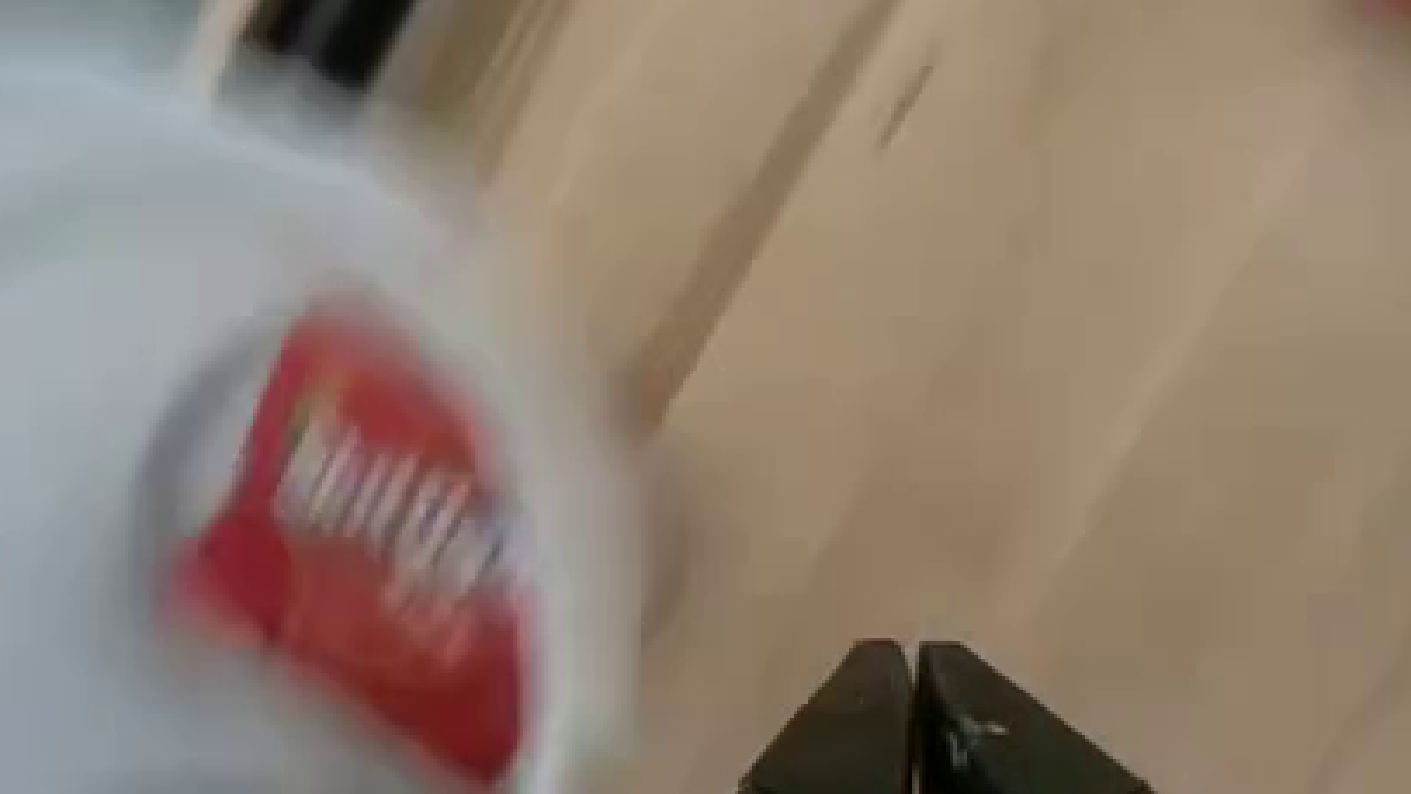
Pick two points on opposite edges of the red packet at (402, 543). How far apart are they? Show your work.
Physical size ≈ 6.7 cm
Edge pixels: (315, 680), (478, 426)
Size in the image = √((478 - 315)² + (680 - 426)²) = 302 px
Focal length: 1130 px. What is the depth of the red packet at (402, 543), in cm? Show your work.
Depth = focal length × physical size / size in the image = 1130 × 6.7 / 302 = 25.1 cm
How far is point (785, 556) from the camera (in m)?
0.239
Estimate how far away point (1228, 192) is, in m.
0.228
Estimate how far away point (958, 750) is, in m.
0.081
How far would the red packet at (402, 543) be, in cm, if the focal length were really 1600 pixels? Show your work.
Depth = focal length × physical size / size in the image = 1600 × 6.7 / 302 = 35.5 cm
